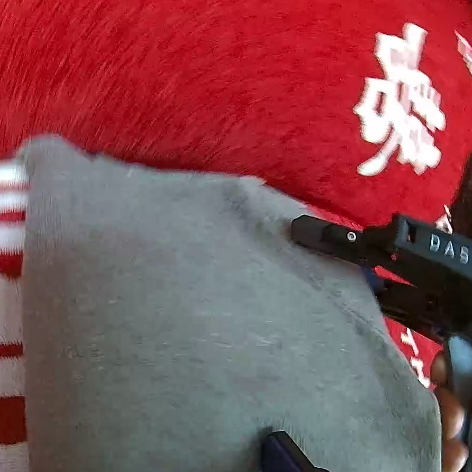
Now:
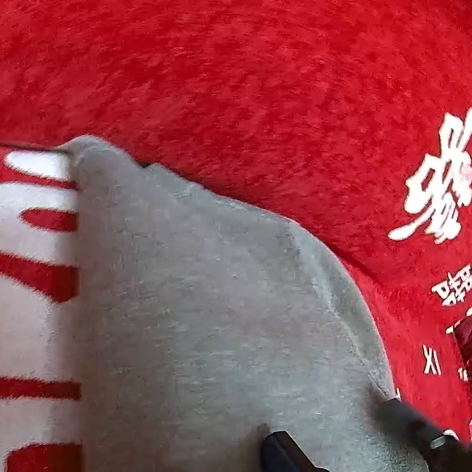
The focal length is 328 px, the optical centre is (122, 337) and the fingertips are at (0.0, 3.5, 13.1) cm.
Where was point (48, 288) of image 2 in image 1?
[6, 270]
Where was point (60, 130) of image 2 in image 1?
[8, 140]
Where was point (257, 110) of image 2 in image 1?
[169, 77]
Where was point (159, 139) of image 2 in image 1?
[90, 127]
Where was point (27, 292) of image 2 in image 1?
out of view
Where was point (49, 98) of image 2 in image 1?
out of view
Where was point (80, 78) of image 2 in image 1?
[6, 93]
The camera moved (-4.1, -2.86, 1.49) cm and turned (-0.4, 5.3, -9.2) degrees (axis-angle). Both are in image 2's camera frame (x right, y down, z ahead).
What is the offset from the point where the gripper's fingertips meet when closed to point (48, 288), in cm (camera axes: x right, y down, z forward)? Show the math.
Same point in image 1: (6, 270)
Lens distortion: too large to triangulate
Depth by eye ≈ 15.2 cm
Right of the camera = (x - centre x) × depth / focal length = (48 - 122) × 15.2 / 328 = -3.4 cm
Down from the camera = (y - centre y) × depth / focal length = (288 - 337) × 15.2 / 328 = -2.3 cm
Offset = (right, down, depth) - fingertips = (-3.4, -2.3, 15.2) - (0.0, 3.5, 13.1) = (-3.4, -5.8, 2.1) cm
Would closing now pinch that exact spot? no
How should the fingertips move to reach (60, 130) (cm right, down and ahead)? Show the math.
Same point in image 1: (8, 140)
Lens distortion: too large to triangulate
Depth by eye ≈ 18.2 cm
Right of the camera ≈ -4.1 cm
Down from the camera ≈ -13.6 cm
Offset = (right, down, depth) - fingertips = (-4.1, -13.6, 18.2) - (0.0, 3.5, 13.1) = (-4.1, -17.1, 5.1) cm
Would closing now pinch that exact spot? no
